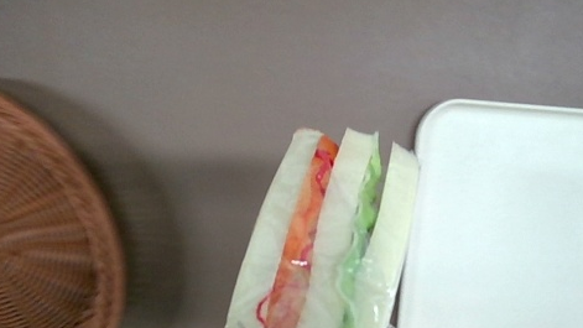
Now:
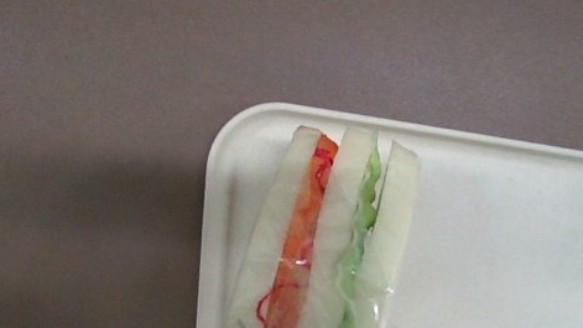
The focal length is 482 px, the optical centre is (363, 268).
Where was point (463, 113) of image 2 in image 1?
[558, 96]
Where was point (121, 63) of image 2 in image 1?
[366, 83]
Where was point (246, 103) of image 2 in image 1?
[434, 100]
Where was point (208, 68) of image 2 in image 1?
[413, 82]
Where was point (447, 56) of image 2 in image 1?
[549, 63]
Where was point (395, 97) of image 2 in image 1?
[519, 90]
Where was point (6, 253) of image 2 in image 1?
hidden
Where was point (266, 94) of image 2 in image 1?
[446, 94]
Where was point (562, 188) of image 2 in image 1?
out of view
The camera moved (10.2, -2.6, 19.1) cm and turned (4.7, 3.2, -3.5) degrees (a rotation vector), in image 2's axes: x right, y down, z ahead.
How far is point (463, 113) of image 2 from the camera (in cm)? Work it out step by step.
Match in image 1: (558, 96)
Lens distortion: small
Without the rotation = (558, 96) rotated by (-4.7, -3.2, 3.5) degrees = (532, 153)
Shift in x = 532 − 463 = 69 px
Pixels from centre = 532 − 363 = 169 px
Depth = (focal length × move right − pixels from centre × move ahead) ÷ shift = (482 × 10.2 − 169 × 19.1) ÷ 69 = (4916.4 − 3227.9) ÷ 69 = 1688.5 ÷ 69 = 24.5 cm
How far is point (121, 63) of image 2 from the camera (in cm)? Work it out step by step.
Match in image 1: (366, 83)
Lens distortion: small
Without the rotation = (366, 83) rotated by (-4.7, -3.2, 3.5) degrees = (349, 127)
Shift in x = 349 − 121 = 228 px
Pixels from centre = 349 − 363 = -14 px
Depth = (focal length × move right − pixels from centre × move ahead) ÷ shift = (482 × 10.2 − (-14) × 19.1) ÷ 228 = (4916.4 − (-267.4)) ÷ 228 = 5183.8 ÷ 228 = 22.7 cm
